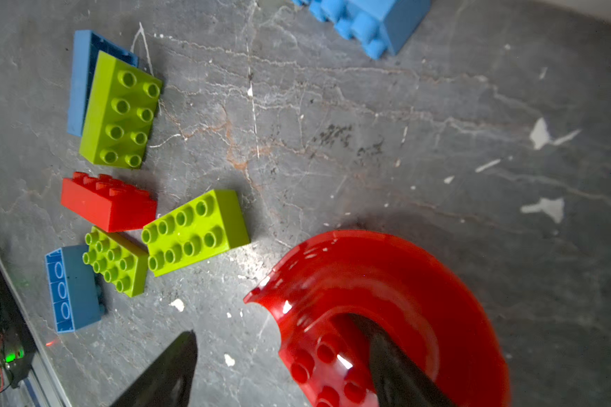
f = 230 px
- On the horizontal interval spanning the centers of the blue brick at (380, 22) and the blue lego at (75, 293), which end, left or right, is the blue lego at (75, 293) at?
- left
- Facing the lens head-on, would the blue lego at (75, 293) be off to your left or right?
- right
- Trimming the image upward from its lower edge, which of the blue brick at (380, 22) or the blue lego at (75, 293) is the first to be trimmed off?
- the blue lego
